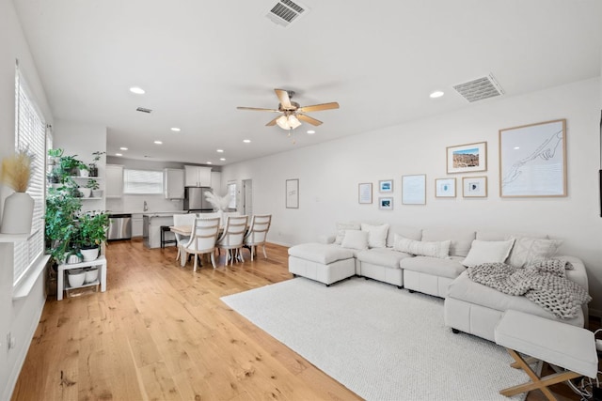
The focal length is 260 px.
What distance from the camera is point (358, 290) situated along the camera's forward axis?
369 centimetres

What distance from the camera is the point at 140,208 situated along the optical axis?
8.88m

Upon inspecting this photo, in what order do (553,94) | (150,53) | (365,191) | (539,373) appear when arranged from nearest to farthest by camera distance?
(539,373), (150,53), (553,94), (365,191)

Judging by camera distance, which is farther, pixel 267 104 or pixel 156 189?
pixel 156 189

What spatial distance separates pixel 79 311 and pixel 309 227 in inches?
181

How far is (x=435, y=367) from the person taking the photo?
1990 mm

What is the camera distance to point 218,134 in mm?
5477

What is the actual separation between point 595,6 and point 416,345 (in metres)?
2.97

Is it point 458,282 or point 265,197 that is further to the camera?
point 265,197

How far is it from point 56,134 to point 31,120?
201cm

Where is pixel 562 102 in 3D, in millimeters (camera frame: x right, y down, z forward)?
(3247, -1212, 3182)

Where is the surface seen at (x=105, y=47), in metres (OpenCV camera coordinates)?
(-1.78, -1.40, 2.35)

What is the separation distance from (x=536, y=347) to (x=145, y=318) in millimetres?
3420

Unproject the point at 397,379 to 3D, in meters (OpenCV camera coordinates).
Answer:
(0.70, 1.30, 1.86)

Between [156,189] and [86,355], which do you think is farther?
[156,189]

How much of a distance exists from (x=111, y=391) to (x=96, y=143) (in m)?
4.33

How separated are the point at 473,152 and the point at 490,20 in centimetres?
229

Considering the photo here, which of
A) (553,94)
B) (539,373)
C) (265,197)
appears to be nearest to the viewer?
(539,373)

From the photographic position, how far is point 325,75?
2.88m

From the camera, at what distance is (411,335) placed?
246cm

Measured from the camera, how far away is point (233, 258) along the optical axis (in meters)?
5.47

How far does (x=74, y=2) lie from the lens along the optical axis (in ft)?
5.96

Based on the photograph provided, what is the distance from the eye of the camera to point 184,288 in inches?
148
